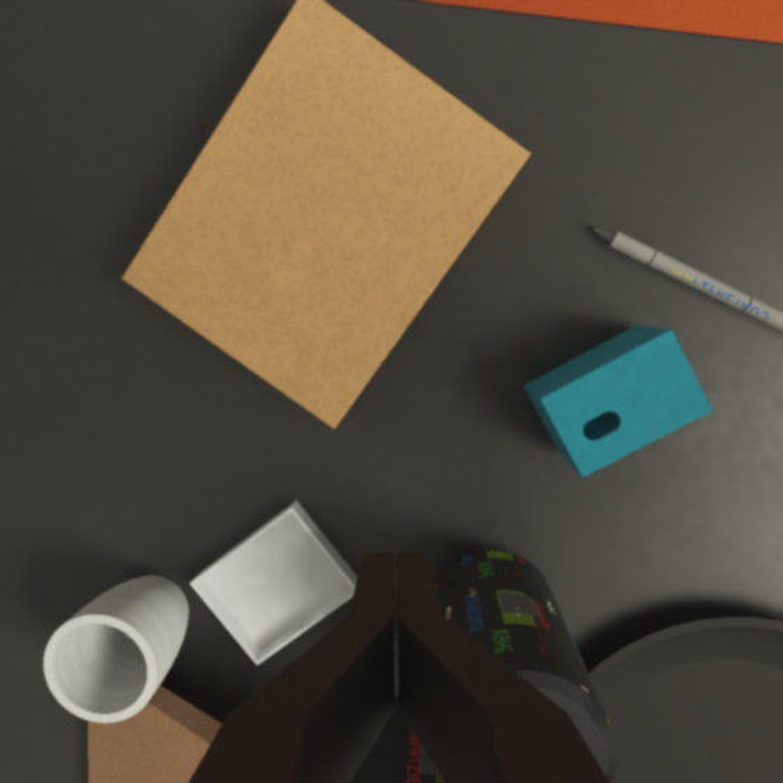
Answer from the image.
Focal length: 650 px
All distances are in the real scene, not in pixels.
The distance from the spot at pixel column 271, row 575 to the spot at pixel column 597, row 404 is 19.5 centimetres.
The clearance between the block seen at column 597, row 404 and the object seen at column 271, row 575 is 12.8 centimetres.
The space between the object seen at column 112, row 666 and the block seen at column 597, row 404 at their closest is 21.1 centimetres.
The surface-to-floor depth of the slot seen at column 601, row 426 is 1.3 centimetres.
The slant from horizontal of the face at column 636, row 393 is 0°.
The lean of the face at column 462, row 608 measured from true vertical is 0°.
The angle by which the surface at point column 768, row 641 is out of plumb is 67°.
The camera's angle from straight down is 8°.
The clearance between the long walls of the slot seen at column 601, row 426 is 1.0 centimetres.
